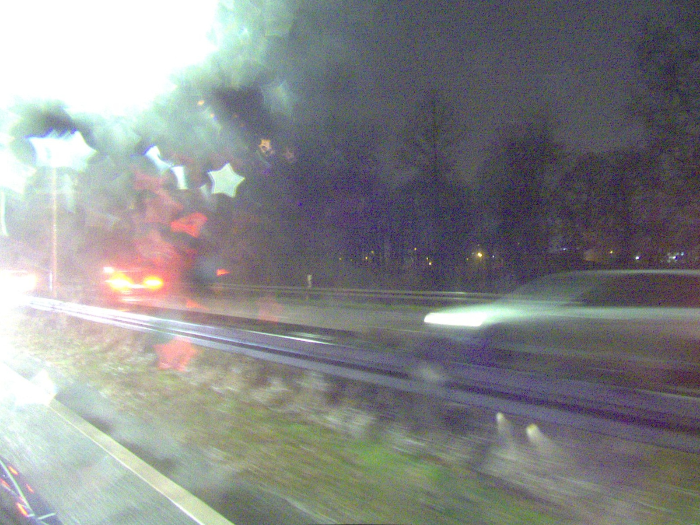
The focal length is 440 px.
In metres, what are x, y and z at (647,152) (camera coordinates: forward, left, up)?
(21.54, -14.90, 5.31)

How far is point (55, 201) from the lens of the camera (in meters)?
11.4

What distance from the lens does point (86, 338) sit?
8.58 metres

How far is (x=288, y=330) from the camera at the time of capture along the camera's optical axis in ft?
35.7

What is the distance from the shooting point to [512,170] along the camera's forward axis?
2815 cm

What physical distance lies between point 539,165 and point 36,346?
27756 millimetres

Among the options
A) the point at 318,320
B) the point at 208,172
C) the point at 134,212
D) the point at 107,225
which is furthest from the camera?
the point at 208,172

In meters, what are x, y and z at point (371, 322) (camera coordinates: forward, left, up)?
(12.91, -0.65, -1.71)

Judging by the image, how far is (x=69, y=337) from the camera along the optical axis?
29.4ft

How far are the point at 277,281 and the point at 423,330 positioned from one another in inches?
719

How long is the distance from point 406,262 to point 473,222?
19850mm

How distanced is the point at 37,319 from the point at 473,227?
37221 mm

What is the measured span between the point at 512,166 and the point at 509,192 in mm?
3056

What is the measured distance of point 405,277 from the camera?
2471 cm

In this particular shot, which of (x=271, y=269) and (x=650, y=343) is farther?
(x=271, y=269)

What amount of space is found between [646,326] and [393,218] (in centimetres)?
4044

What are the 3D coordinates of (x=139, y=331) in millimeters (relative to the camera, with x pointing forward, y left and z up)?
(6958, 3314, -1055)

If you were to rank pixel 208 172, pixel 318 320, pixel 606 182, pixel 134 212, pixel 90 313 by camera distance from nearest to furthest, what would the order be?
pixel 90 313
pixel 318 320
pixel 606 182
pixel 134 212
pixel 208 172

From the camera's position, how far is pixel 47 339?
9144 millimetres

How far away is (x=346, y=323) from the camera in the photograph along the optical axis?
12.3 m

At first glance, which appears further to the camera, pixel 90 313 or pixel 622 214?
pixel 622 214

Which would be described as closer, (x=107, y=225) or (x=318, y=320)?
(x=318, y=320)

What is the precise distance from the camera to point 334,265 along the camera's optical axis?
2642 centimetres
